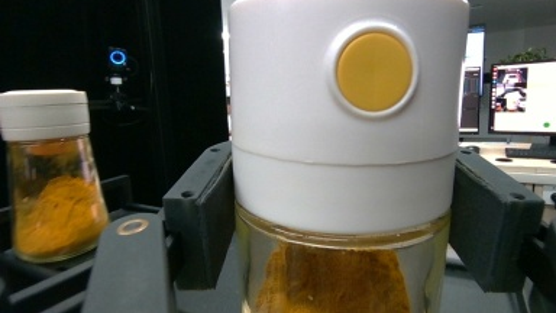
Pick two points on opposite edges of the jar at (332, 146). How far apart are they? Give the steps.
Real size ≈ 5.5 cm
Edges: (232, 146), (456, 146)
Apparent size = 456 - 232 = 224 px
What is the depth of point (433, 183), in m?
0.073
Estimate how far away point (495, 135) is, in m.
1.627
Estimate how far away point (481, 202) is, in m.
0.077
